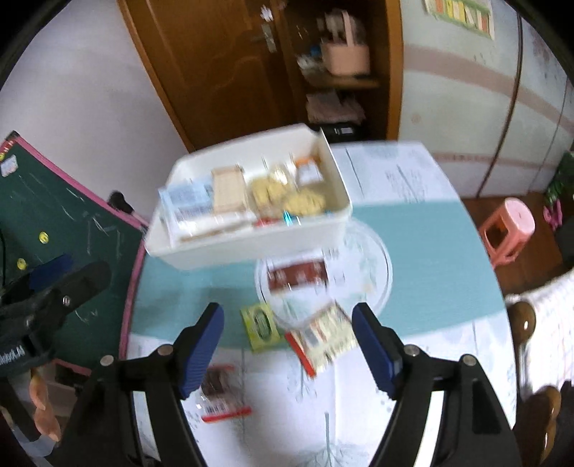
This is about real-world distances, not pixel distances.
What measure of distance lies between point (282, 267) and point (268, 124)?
1387 millimetres

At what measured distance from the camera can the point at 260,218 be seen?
0.349 meters

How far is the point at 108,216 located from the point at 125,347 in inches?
15.84

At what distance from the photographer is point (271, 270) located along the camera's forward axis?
1.077 ft

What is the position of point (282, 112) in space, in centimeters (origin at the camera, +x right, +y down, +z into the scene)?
(-3.8, -92.1, 129.9)

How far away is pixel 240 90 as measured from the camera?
3.712 feet

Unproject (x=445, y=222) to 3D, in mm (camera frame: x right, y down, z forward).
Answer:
(281, -45, 318)

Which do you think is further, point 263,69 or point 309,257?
point 263,69

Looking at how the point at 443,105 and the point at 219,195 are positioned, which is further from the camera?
the point at 443,105

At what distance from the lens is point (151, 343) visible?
0.990 ft

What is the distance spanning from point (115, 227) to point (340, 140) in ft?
3.623

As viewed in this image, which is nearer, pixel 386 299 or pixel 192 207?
pixel 386 299

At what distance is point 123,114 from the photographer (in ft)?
2.475

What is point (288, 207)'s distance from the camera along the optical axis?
1.161 feet

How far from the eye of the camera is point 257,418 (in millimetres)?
222

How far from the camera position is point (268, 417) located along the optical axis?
22.1cm

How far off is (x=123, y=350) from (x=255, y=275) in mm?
499

